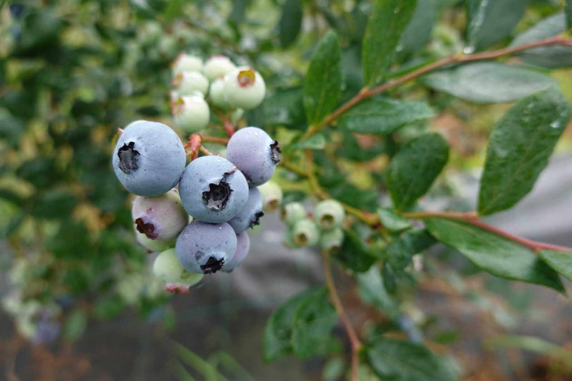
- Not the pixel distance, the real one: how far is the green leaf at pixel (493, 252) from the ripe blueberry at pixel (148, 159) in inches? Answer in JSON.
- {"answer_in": 3.8}
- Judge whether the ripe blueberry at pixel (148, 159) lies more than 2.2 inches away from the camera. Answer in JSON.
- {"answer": true}
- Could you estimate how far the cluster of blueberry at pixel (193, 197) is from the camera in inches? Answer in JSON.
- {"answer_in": 4.0}
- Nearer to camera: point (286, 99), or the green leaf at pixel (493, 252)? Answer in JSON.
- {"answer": "green leaf at pixel (493, 252)"}
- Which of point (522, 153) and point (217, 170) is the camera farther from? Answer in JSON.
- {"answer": "point (522, 153)"}
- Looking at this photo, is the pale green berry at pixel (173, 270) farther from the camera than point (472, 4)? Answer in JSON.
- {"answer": false}
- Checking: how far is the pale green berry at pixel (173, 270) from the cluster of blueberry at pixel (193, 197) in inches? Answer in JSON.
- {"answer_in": 1.0}
